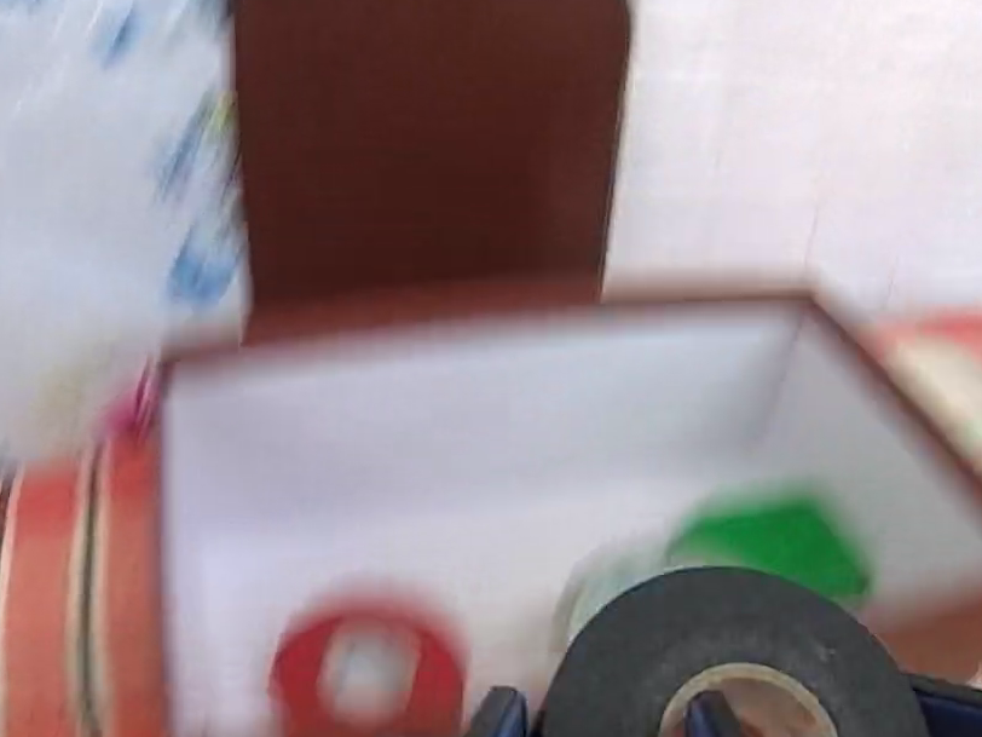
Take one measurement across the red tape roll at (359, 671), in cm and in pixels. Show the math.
Real size ≈ 7.1 cm
Edge pixels: (277, 704), (463, 648)
Apparent size = sqrt((463 - 277)^2 + (704 - 648)^2) = 194 px
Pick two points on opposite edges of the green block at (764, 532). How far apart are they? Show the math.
Real size ≈ 7.8 cm
Edge pixels: (694, 515), (865, 557)
Apparent size = sqrt((865 - 694)^2 + (557 - 515)^2) = 176 px
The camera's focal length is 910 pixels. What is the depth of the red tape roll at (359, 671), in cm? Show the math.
Distance = focal length * real size / apparent size = 910 * 7.1 / 194 = 33.3 cm
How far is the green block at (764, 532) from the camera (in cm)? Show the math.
Distance = focal length * real size / apparent size = 910 * 7.8 / 176 = 40.3 cm
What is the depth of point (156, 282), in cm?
38.5
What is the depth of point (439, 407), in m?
0.37
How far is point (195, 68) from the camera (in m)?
0.34
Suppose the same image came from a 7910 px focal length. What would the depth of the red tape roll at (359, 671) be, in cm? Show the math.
Distance = focal length * real size / apparent size = 7910 * 7.1 / 194 = 289.5 cm
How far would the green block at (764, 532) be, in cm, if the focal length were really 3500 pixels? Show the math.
Distance = focal length * real size / apparent size = 3500 * 7.8 / 176 = 155.1 cm
